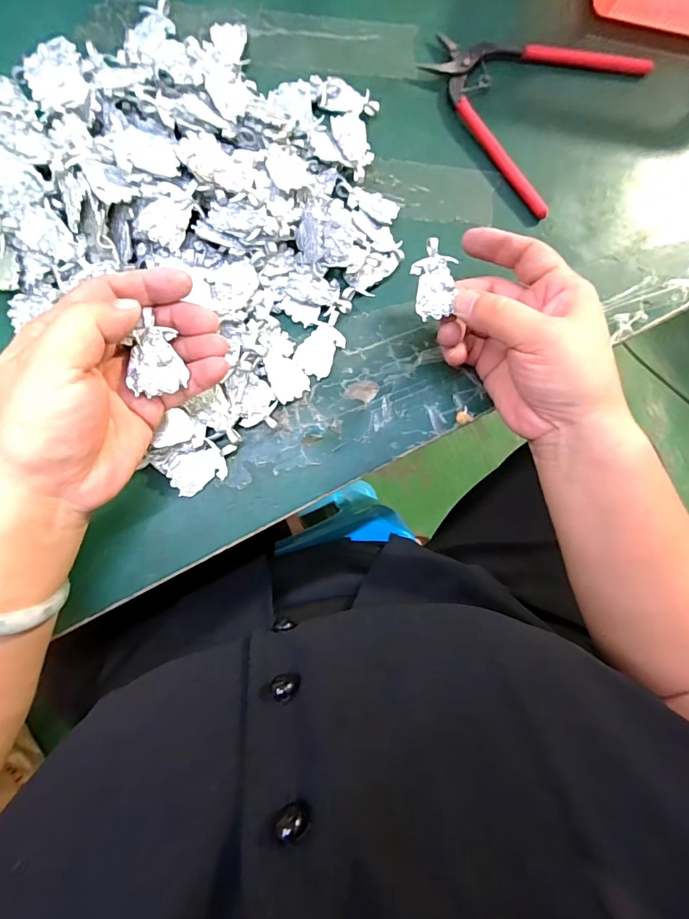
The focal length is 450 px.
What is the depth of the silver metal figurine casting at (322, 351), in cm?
29.0
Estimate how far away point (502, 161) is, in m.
0.330
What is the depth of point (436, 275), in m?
0.253
